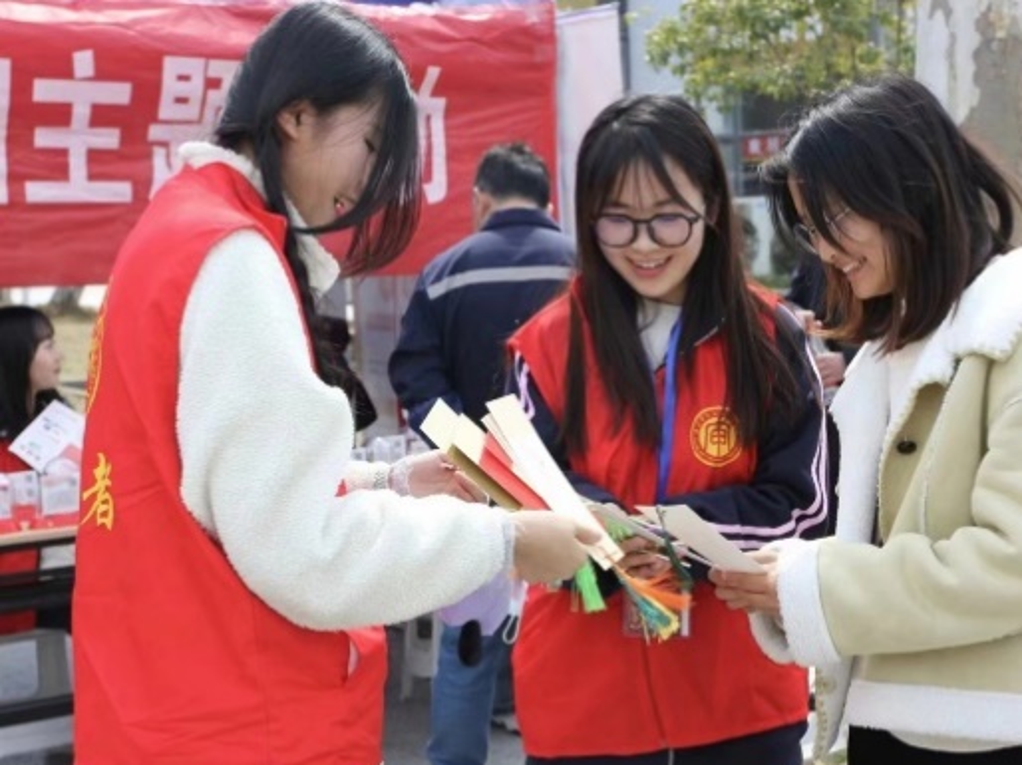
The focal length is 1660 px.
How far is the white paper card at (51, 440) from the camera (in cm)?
535.9
